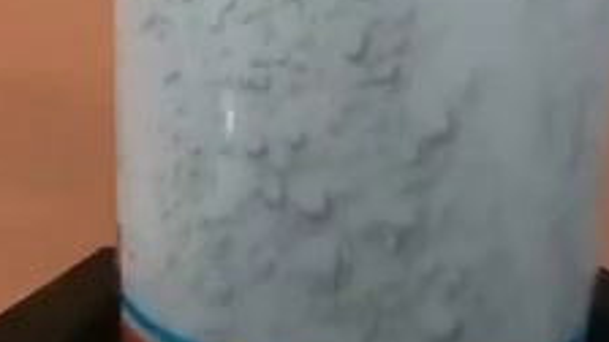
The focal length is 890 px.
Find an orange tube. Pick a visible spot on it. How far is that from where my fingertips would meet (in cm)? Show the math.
Where the fingertips would meet: at (336, 278), depth ≈ 10.9 cm
Orange tube: at (384, 42), depth ≈ 6.6 cm
Forward = object depth - fingertip depth = 6.6 - 10.9 = -4.3 cm
Right of the fingertips ≈ -0.1 cm
Down from the fingertips ≈ -2.5 cm
Distance = sqrt(forward^2 + right^2 + down^2) = sqrt((-4.3)^2 + (-0.1)^2 + (-2.5)^2) = 5.0 cm
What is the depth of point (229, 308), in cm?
7.3
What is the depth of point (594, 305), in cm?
8.8
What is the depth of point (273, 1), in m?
0.067
